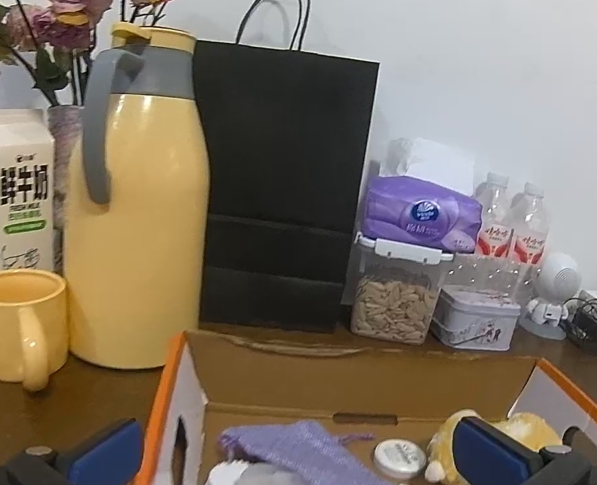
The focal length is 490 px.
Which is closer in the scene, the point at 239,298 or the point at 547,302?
the point at 239,298

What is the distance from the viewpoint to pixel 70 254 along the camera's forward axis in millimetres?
412

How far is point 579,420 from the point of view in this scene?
0.330 m

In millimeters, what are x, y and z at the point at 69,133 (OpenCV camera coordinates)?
(-252, -127, 491)

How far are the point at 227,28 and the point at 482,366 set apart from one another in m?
0.514

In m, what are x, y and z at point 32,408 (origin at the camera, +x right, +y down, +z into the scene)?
(-0.219, 0.129, 0.337)

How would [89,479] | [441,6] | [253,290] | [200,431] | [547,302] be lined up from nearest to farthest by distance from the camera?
[89,479], [200,431], [253,290], [441,6], [547,302]

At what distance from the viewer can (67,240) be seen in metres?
0.414

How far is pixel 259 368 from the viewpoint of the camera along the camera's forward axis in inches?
14.87

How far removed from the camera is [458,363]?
1.305ft

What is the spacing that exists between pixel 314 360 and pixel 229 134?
0.283 metres

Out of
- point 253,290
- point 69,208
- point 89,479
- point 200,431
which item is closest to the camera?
point 89,479

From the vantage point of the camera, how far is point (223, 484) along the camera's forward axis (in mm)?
275

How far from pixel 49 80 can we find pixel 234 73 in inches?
8.41

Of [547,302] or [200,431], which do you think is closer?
[200,431]

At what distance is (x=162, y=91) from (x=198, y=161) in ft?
0.238

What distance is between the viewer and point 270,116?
536 mm

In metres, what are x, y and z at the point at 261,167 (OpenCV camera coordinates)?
(-0.041, -0.086, 0.547)

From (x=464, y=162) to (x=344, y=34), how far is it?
23.5 cm

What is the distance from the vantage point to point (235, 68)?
0.525 metres

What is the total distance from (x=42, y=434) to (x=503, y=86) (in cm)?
71.4

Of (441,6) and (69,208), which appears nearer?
(69,208)

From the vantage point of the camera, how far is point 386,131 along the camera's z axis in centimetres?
65.6
